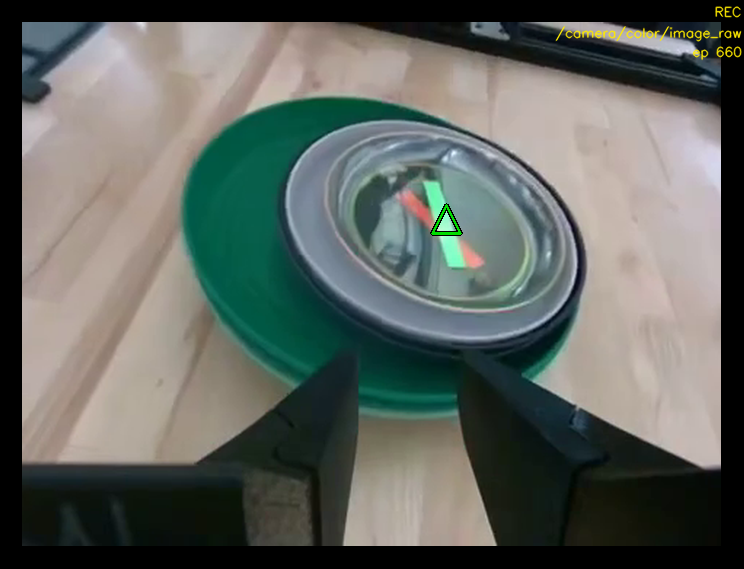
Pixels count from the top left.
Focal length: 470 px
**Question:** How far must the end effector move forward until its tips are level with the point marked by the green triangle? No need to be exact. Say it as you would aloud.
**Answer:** Twenty-one centimetres.

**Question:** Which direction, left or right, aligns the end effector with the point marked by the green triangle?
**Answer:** Right.

